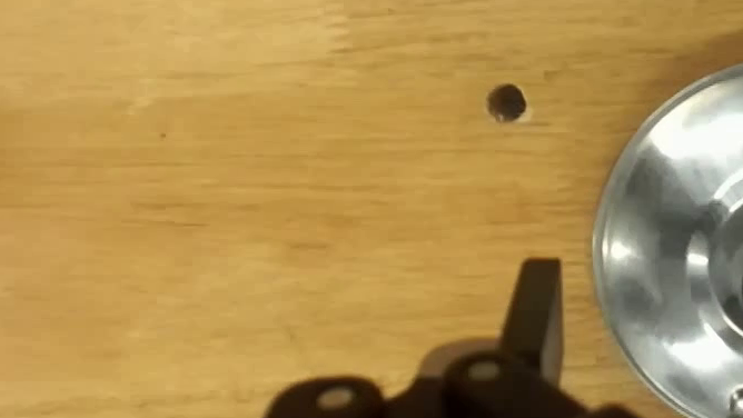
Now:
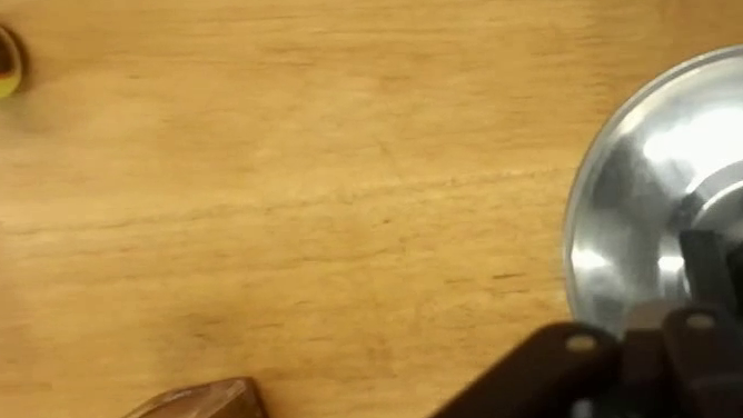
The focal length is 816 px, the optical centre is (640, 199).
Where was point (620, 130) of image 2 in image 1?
moved
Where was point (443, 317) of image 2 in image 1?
out of view
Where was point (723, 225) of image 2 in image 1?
moved
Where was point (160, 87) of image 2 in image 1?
[4, 246]
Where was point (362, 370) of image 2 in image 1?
out of view
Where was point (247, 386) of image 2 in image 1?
out of view
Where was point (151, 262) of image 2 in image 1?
out of view
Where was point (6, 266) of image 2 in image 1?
out of view
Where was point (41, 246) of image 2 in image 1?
out of view
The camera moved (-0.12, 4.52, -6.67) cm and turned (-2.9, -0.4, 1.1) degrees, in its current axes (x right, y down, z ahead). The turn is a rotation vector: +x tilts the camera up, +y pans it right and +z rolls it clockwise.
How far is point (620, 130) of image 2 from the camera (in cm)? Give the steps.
Match in image 1: it moved, so can't triangulate
Depth by eye ~ 18.1 cm
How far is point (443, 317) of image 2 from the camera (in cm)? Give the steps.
Match in image 1: out of view, so can't triangulate
Depth by eye ~ 30.3 cm
